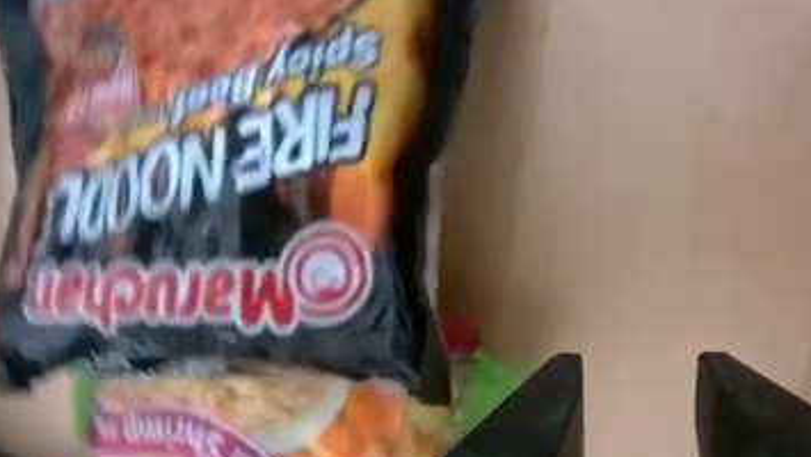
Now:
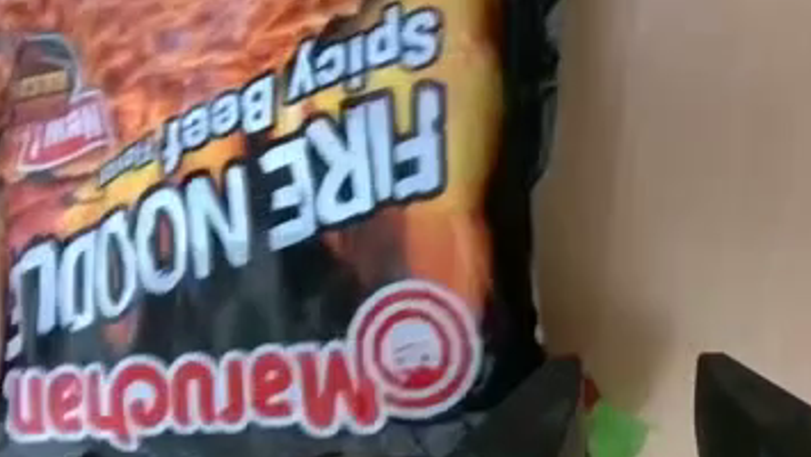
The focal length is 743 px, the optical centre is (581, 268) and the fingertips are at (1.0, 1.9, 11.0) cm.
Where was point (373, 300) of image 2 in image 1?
[301, 234]
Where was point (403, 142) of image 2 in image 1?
[340, 121]
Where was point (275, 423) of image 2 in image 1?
[217, 320]
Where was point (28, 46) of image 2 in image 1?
[91, 33]
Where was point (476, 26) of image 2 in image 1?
[407, 44]
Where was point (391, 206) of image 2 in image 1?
[325, 166]
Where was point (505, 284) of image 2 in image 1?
[398, 230]
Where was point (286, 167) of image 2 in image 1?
[256, 132]
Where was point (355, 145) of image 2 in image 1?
[306, 120]
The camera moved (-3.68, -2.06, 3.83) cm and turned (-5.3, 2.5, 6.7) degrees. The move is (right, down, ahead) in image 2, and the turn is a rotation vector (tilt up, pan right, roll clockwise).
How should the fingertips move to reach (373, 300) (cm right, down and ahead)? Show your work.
In image 1: (301, 234)
Lens distortion: small
With the camera's turn undone = (301, 234) rotated by (5.3, -2.5, -6.7) degrees = (255, 199)
Shift in x = 255 - 373 = -118 px
Pixels from centre = 255 - 581 = -326 px
Depth = (focal length × move right - pixels from centre × move ahead) / shift = (743 × (-3.68) - (-326) × 3.83) / (-118) = (-2734.24 - (-1248.58)) / (-118) = -1485.66 / (-118) = 12.6 cm
Right of the camera = (x - centre x) × depth / focal length = (373 - 581) × 12.6 / 743 = -3.5 cm
Down from the camera = (y - centre y) × depth / focal length = (300 - 268) × 12.6 / 743 = 0.5 cm
Offset = (right, down, depth) - fingertips = (-3.5, 0.5, 12.6) - (1.0, 1.9, 11.0) = (-4.5, -1.4, 1.6) cm
Between the fingers? no
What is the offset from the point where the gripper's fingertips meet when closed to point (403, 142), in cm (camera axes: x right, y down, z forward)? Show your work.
In image 1: (340, 121)
Lens distortion: small
With the camera's turn undone = (340, 121) rotated by (5.3, -2.5, -6.7) degrees = (278, 78)
Shift in x = 278 - 403 = -125 px
Pixels from centre = 278 - 581 = -303 px
Depth = (focal length × move right - pixels from centre × move ahead) / shift = (743 × (-3.68) - (-303) × 3.83) / (-125) = (-2734.24 - (-1160.49)) / (-125) = -1573.75 / (-125) = 12.6 cm
Right of the camera = (x - centre x) × depth / focal length = (403 - 581) × 12.6 / 743 = -3.0 cm
Down from the camera = (y - centre y) × depth / focal length = (142 - 268) × 12.6 / 743 = -2.1 cm
Offset = (right, down, depth) - fingertips = (-3.0, -2.1, 12.6) - (1.0, 1.9, 11.0) = (-4.0, -4.0, 1.6) cm
Between the fingers? no
